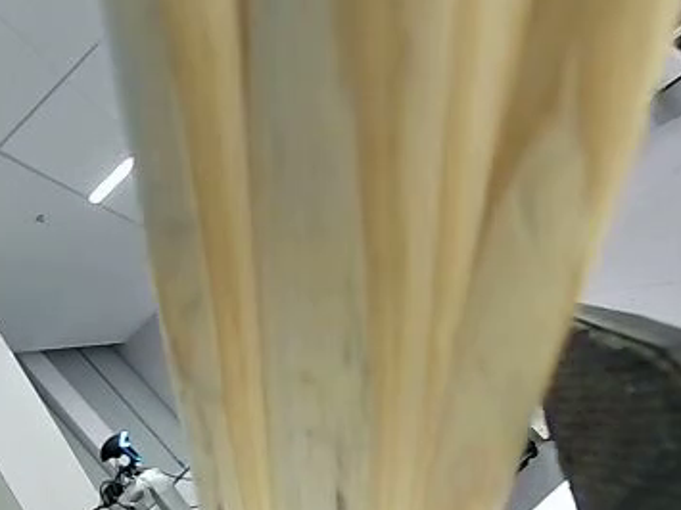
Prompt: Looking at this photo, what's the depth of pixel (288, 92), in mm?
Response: 48 mm

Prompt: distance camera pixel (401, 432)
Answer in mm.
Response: 65 mm

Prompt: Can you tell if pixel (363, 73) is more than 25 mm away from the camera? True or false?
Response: true

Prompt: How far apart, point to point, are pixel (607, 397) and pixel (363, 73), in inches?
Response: 2.0 in

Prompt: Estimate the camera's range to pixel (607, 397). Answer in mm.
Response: 74 mm

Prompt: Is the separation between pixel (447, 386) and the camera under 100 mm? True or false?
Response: true

